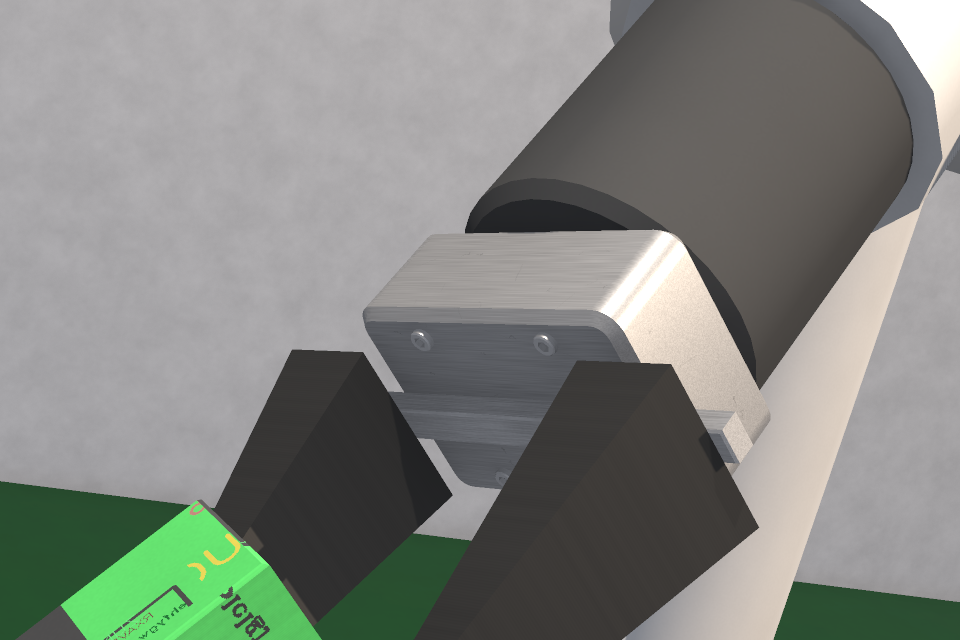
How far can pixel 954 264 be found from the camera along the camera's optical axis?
3.858 meters

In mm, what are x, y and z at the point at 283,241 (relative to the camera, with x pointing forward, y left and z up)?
(3495, 327, 131)

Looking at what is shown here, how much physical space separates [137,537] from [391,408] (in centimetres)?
307.2

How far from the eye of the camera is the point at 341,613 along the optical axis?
3.366 m

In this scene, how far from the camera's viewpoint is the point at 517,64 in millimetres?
3496

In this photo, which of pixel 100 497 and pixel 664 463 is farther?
pixel 100 497

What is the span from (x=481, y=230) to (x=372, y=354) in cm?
317.9

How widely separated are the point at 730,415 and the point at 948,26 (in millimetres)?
125

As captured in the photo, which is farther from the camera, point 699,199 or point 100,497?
point 100,497

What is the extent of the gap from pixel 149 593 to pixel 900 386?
3.671 m

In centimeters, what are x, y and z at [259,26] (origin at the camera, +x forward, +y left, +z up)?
(335.7, 35.3, 46.9)

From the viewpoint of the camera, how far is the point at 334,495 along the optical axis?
0.424 metres

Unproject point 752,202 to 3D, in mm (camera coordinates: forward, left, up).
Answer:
(419, -54, 23)

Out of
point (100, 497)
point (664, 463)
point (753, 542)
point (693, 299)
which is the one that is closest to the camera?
point (664, 463)

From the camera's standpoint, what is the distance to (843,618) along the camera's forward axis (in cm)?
389.5

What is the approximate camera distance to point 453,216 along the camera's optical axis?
3.560 meters

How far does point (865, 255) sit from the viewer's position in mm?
712

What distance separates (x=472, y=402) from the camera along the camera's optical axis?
0.425 metres

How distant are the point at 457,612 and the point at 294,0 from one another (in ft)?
10.060

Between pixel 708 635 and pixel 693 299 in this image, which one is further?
pixel 708 635

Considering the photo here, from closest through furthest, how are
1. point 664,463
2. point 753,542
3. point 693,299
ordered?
1. point 664,463
2. point 693,299
3. point 753,542

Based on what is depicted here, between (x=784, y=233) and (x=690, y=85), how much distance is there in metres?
0.036

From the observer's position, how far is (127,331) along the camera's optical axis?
3477mm
